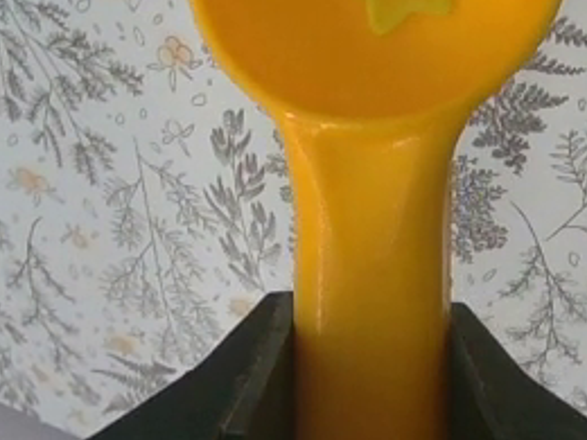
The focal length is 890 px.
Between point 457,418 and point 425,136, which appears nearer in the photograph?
point 457,418

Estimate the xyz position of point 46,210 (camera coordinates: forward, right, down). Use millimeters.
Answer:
(485, -131, -5)

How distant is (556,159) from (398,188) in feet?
0.724

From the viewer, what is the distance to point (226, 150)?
15.67 inches

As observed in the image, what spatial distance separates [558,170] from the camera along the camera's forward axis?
1.068 feet

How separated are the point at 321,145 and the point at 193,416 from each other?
44 mm

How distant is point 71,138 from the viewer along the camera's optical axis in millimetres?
440

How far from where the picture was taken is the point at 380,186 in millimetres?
120

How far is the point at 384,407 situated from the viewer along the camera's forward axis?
0.399 ft

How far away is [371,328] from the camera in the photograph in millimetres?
121

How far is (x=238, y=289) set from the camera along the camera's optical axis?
45.5cm

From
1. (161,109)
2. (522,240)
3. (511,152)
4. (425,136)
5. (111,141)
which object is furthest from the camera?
(111,141)

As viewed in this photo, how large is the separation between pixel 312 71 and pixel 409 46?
0.045ft

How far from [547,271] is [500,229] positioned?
0.089 feet

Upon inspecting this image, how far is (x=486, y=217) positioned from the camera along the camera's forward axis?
35.5cm

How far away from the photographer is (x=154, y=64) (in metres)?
0.386

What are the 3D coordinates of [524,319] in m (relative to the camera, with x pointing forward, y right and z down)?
(0.380, 0.101, 0.043)

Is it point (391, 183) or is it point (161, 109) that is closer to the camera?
point (391, 183)

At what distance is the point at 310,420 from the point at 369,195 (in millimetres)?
33

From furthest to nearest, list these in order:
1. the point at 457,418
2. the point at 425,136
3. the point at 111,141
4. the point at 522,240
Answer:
1. the point at 111,141
2. the point at 522,240
3. the point at 425,136
4. the point at 457,418

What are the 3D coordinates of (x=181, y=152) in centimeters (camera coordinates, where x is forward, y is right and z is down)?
(41.2, -5.0, -3.1)

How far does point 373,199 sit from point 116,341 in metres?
0.435

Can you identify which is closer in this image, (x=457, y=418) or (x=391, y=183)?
(x=457, y=418)
